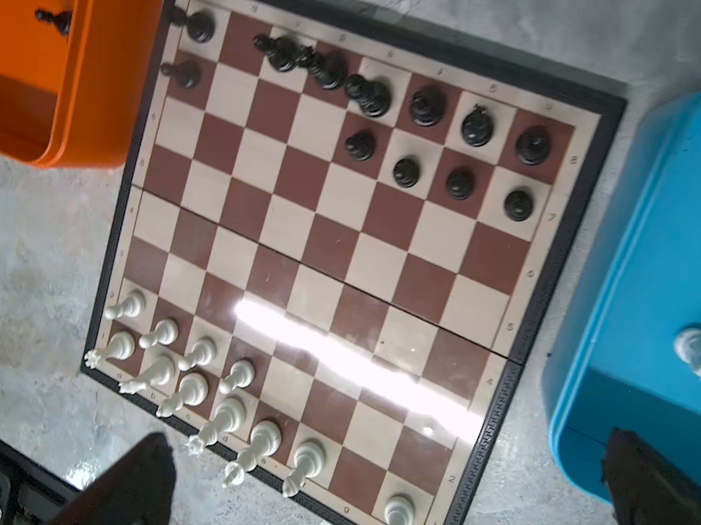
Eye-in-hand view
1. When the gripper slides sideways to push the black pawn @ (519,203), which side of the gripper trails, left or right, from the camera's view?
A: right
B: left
B
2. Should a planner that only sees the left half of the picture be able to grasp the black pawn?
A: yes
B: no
B
